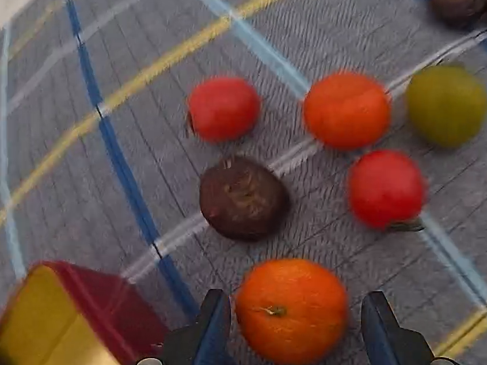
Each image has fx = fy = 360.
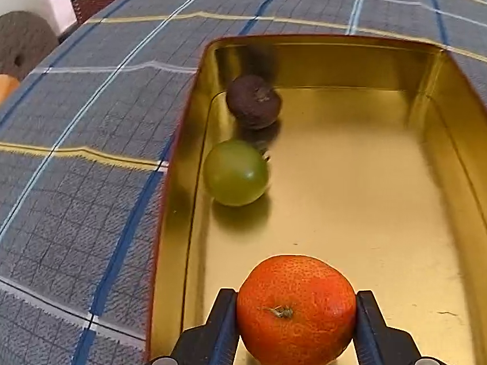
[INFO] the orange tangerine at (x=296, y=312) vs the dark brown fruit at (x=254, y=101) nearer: The orange tangerine.
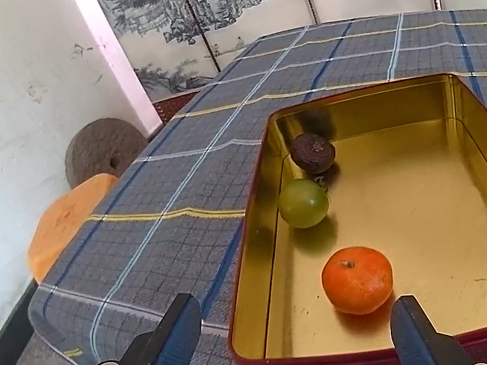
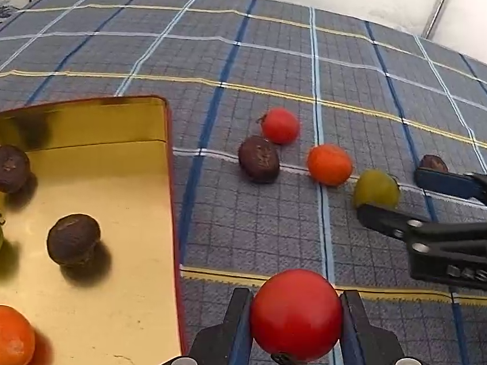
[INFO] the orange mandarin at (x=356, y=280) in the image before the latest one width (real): 4.0 centimeters.
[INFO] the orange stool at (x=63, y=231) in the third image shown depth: 74.0 centimeters.
